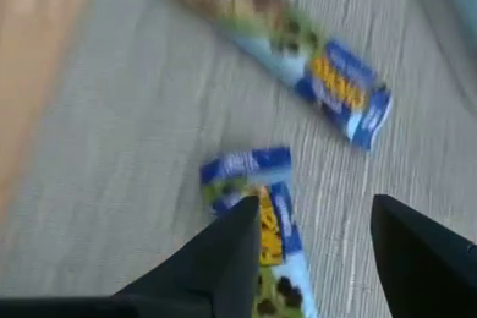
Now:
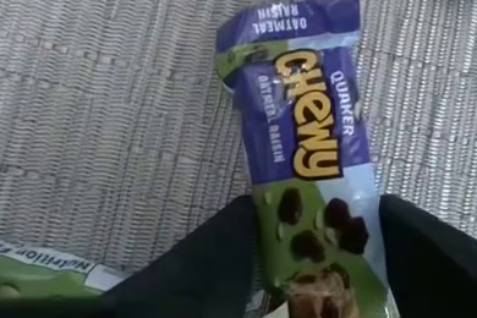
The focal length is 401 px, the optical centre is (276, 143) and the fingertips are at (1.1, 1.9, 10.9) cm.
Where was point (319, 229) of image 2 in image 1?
[273, 296]
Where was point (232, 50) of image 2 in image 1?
[212, 183]
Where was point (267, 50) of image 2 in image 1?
[234, 183]
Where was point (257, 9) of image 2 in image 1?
[228, 157]
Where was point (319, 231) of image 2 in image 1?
[273, 298]
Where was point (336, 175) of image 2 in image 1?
[282, 262]
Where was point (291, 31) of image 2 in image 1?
[250, 171]
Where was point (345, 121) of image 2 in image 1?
[286, 228]
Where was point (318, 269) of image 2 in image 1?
out of view
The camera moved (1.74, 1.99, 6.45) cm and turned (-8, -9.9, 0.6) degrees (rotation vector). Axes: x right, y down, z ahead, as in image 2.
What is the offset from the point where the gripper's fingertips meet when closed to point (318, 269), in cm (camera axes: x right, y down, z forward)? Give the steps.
In image 1: out of view, so can't triangulate
Estimated depth ~ 8.9 cm
Right of the camera = (x - centre x) * depth / focal length = (318 - 276) * 8.9 / 401 = 0.9 cm
Down from the camera = (y - centre y) * depth / focal length = (269 - 143) * 8.9 / 401 = 2.8 cm
From the fingertips = (right, down, depth) - fingertips = (0.9, 2.8, 8.9) - (1.1, 1.9, 10.9) = (-0.2, 0.9, -2.0) cm
Would the fingertips close on that exact spot? yes
